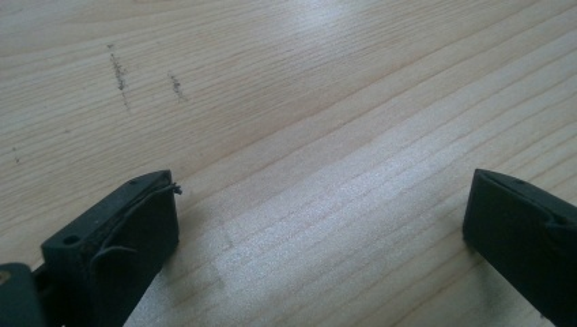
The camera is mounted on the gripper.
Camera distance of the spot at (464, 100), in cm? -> 12.3 centimeters
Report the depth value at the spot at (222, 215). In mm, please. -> 101 millimeters
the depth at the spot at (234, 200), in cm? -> 10.4 centimeters
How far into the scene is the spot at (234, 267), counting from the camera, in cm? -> 9.4 centimeters
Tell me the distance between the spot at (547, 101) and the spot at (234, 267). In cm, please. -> 14.2 centimeters
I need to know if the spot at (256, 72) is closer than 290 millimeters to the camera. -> Yes
